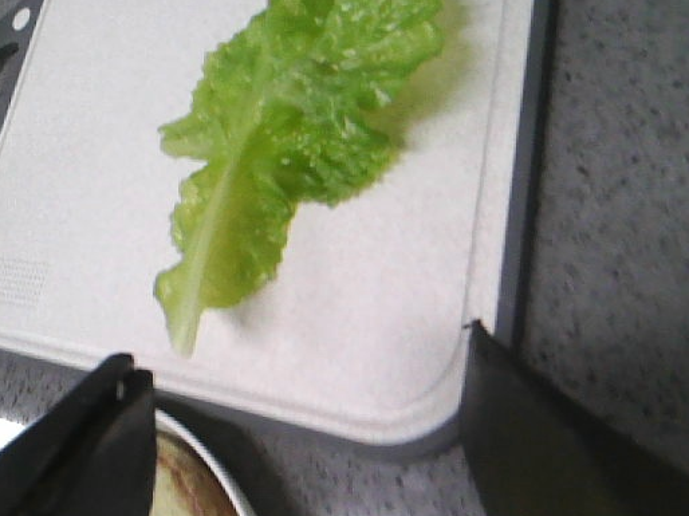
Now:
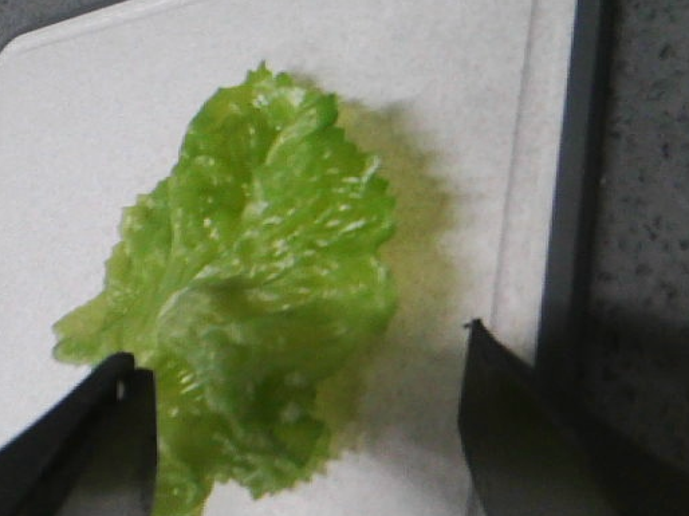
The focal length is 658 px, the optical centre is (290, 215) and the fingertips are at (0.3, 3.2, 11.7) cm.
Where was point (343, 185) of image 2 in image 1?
out of view
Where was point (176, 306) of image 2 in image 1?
[275, 86]
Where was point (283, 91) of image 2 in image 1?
out of view
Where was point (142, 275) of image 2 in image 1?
[229, 92]
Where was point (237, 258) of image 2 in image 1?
[319, 52]
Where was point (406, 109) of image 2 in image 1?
out of view
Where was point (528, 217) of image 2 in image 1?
[517, 13]
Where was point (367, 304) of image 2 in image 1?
[422, 50]
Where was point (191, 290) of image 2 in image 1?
[286, 73]
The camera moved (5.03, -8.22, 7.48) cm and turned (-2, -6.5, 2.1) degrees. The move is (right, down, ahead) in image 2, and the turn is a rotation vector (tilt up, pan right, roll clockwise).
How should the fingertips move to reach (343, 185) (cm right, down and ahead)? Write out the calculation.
Match in image 1: out of view, so can't triangulate
Estimated depth ≈ 14.5 cm
Right of the camera = (x - centre x) · depth / focal length = (343 - 290) · 14.5 / 658 = 1.2 cm
Down from the camera = (y - centre y) · depth / focal length = (185 - 215) · 14.5 / 658 = -0.7 cm
Offset = (right, down, depth) - fingertips = (1.2, -0.7, 14.5) - (0.3, 3.2, 11.7) = (0.9, -3.9, 2.8) cm
Between the fingers? no
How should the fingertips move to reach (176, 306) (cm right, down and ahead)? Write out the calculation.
Match in image 1: (275, 86)
Lens distortion: small
Corrected for the turn = (275, 86) rotated by (2, 6.5, -2.1) degrees = (345, 61)
Shift in y = 61 - 306 = -245 px
Pixels from centre = 61 - 215 = -154 px
Depth = (focal length · move down - pixels from centre · move ahead) / shift = (658 · (-8.22) - (-154) · 7.48) / (-245) = (-5408.76 - (-1151.92)) / (-245) = -4256.84 / (-245) = 17.4 cm
Right of the camera = (x - centre x) · depth / focal length = (176 - 290) · 17.4 / 658 = -3.0 cm
Down from the camera = (y - centre y) · depth / focal length = (306 - 215) · 17.4 / 658 = 2.4 cm
Offset = (right, down, depth) - fingertips = (-3.0, 2.4, 17.4) - (0.3, 3.2, 11.7) = (-3.3, -0.8, 5.7) cm
Between the fingers? no
